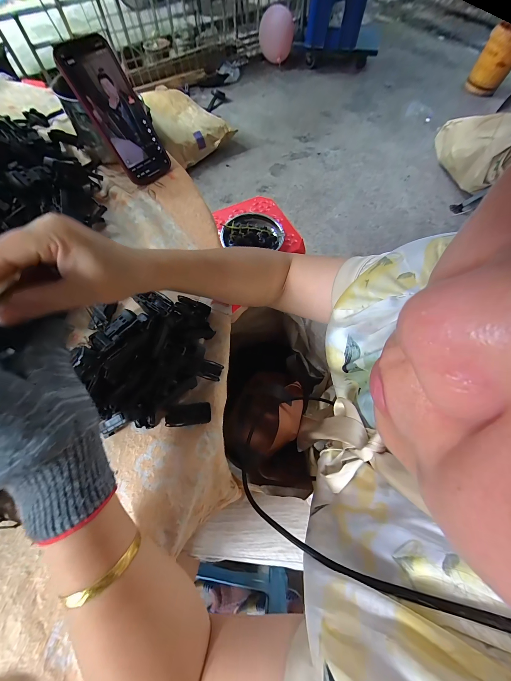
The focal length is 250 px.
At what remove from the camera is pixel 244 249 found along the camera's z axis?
32.4cm

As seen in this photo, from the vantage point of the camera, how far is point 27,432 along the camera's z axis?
146 millimetres

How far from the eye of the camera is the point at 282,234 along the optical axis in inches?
30.87

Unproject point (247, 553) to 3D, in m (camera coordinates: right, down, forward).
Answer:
(-0.014, 0.365, 0.434)

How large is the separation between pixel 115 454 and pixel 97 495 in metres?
0.094

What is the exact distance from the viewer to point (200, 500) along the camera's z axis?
264 mm

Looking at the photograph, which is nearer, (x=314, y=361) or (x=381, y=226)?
(x=314, y=361)

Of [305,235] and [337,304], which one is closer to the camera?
[337,304]

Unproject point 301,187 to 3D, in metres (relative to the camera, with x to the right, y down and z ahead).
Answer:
(0.299, -1.000, 1.655)

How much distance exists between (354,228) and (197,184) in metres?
1.010

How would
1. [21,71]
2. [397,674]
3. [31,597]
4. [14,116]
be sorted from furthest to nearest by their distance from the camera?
1. [21,71]
2. [14,116]
3. [31,597]
4. [397,674]

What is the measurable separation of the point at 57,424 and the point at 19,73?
9.154 ft

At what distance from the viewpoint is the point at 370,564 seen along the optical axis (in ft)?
0.628

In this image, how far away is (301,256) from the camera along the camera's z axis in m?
0.353

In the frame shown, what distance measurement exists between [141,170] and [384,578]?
0.563 metres

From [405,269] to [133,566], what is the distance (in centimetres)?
32.5

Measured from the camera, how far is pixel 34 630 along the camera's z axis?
20.5 centimetres

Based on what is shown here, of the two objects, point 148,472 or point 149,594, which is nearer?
point 149,594

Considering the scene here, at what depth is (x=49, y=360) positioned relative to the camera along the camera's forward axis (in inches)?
6.88

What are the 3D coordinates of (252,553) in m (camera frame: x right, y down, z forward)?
(-0.005, 0.365, 0.433)

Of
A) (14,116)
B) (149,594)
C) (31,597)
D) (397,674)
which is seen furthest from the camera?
(14,116)

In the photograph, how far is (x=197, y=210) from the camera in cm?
39.5

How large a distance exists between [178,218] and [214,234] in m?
0.063
